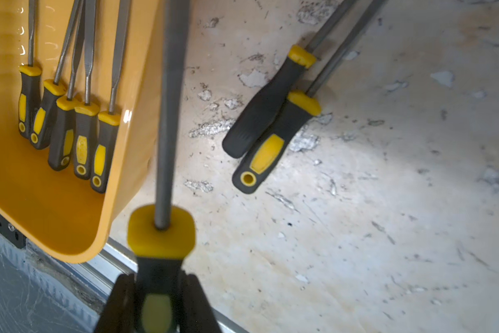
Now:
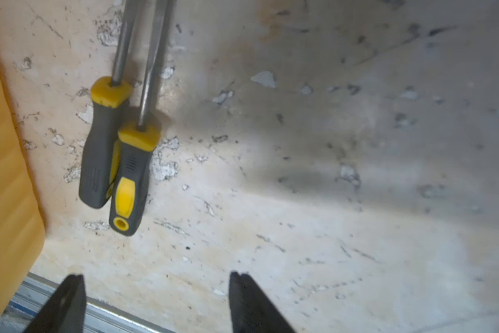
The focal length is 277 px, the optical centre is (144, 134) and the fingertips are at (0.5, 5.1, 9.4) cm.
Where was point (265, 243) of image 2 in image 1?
[377, 232]
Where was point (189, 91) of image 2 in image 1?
[364, 76]
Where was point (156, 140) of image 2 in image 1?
[320, 108]
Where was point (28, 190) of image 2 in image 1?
[156, 133]
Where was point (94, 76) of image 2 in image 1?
[277, 45]
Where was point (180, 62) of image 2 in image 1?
[367, 49]
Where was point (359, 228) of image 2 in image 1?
[483, 231]
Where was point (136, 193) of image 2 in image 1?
[280, 152]
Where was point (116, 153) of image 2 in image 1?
[277, 111]
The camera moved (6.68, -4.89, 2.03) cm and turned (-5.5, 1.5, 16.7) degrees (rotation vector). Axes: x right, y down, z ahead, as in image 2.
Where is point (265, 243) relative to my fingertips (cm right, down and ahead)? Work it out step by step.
Match in image 1: (377, 232)
Lens distortion: small
Without the rotation = (377, 232) rotated by (5.5, -1.5, -16.7) degrees = (375, 135)
Shift in x = 375 - 265 = 110 px
Pixels from centre = 375 - 144 = 231 px
Depth = (focal length * move right - pixels from centre * move ahead) / shift = (277 * 6.68 - 231 * 2.03) / 110 = (1850.36 - 468.93) / 110 = 1381.43 / 110 = 12.6 cm
Right of the camera ~ 5.4 cm
Down from the camera ~ 4.6 cm
Offset = (right, down, depth) - fingertips = (5.4, 4.6, 12.6) - (0.5, 5.1, 9.4) = (4.9, -0.5, 3.2) cm
Between the fingers? no
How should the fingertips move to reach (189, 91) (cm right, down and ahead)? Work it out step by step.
Match in image 1: (364, 76)
Lens distortion: small
Without the rotation = (364, 76) rotated by (5.5, -1.5, -16.7) degrees = (330, -12)
Shift in x = 330 - 189 = 141 px
Pixels from centre = 330 - 144 = 186 px
Depth = (focal length * move right - pixels from centre * move ahead) / shift = (277 * 6.68 - 186 * 2.03) / 141 = (1850.36 - 377.58) / 141 = 1472.78 / 141 = 10.4 cm
Right of the camera = (x - centre x) * depth / focal length = (189 - 144) * 10.4 / 277 = 1.7 cm
Down from the camera = (y - centre y) * depth / focal length = (91 - 134) * 10.4 / 277 = -1.6 cm
Offset = (right, down, depth) - fingertips = (1.7, -1.6, 10.4) - (0.5, 5.1, 9.4) = (1.2, -6.7, 1.0) cm
Between the fingers? no
